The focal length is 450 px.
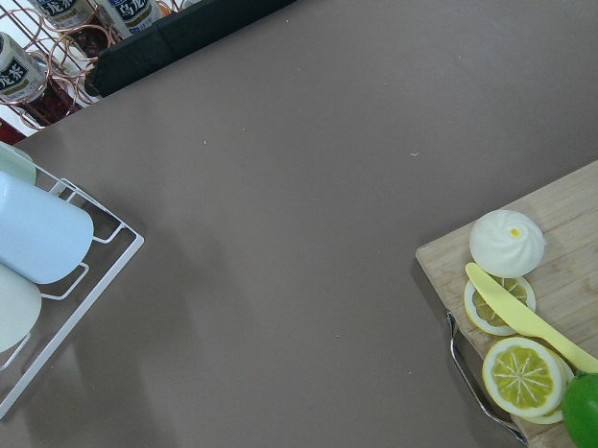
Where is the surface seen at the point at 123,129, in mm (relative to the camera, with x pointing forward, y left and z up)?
(538, 211, 114)

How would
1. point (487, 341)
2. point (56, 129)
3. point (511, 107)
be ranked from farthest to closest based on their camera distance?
point (56, 129), point (511, 107), point (487, 341)

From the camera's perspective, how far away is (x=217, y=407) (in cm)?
40.7

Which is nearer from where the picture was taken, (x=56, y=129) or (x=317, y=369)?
(x=317, y=369)

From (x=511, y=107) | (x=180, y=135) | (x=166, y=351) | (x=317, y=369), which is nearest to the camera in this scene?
(x=317, y=369)

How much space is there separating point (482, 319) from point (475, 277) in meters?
0.036

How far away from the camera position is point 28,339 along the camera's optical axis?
459 millimetres

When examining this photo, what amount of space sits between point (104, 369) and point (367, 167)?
0.332 m

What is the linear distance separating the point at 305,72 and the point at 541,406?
406 millimetres

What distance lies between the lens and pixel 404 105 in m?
0.485

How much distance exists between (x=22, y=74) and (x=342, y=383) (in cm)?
51.6

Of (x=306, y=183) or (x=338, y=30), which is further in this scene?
(x=338, y=30)

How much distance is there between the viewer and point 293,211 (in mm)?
463

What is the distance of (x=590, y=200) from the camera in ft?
1.312

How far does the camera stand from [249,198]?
477 mm

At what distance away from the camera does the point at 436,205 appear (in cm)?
43.9

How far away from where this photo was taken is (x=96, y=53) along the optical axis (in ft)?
2.135

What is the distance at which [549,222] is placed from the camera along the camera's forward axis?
39.9 cm

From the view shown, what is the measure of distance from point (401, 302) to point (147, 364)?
25.0cm

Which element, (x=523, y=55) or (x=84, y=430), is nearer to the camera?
(x=84, y=430)

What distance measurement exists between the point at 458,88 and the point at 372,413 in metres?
0.342

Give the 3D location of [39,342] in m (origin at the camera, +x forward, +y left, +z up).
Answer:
(0.458, 0.266, -0.122)

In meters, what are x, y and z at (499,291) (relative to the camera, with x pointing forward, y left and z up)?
(0.377, -0.169, -0.057)
